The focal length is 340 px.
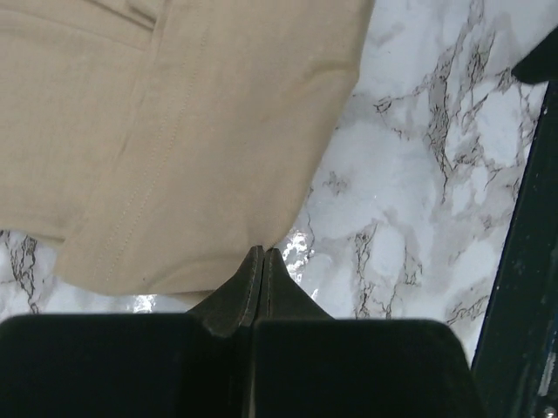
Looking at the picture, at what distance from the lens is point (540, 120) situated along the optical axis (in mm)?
254

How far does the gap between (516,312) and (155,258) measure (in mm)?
266

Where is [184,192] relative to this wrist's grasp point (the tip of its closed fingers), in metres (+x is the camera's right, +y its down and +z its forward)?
(-0.046, -0.030, 0.036)

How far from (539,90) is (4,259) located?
36.8 cm

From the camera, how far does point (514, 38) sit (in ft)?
0.797

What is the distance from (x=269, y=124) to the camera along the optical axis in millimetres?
193

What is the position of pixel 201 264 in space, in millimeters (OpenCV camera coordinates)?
(-42, 27, 182)

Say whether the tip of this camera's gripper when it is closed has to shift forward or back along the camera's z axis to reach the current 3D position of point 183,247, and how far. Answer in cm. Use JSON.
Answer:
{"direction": "forward", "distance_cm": 3.2}

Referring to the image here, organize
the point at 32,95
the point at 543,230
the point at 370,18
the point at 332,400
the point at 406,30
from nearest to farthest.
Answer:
1. the point at 332,400
2. the point at 32,95
3. the point at 370,18
4. the point at 406,30
5. the point at 543,230

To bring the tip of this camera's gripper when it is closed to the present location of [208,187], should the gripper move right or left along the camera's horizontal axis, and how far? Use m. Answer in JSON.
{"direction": "left", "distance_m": 0.033}

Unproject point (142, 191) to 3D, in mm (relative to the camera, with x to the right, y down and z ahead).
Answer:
(-75, -12, 185)

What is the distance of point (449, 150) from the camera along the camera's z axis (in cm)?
23.8

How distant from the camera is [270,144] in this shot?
0.192 meters

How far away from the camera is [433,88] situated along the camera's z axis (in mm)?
233

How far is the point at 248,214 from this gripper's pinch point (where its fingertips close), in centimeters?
4.2

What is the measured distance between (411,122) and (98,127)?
195 millimetres

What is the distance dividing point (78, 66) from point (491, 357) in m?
0.338

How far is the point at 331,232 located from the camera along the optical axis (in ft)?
0.737

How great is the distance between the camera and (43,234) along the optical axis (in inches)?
7.17

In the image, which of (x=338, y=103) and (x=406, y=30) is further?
(x=406, y=30)

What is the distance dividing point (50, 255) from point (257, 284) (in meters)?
0.153

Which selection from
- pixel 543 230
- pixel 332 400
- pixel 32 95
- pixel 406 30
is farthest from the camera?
pixel 543 230

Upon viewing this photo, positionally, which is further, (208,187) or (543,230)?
(543,230)

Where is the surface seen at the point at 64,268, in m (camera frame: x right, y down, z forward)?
(-0.113, 0.029, 0.177)

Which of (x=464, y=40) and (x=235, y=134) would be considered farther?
(x=464, y=40)

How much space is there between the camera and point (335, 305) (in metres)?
0.229
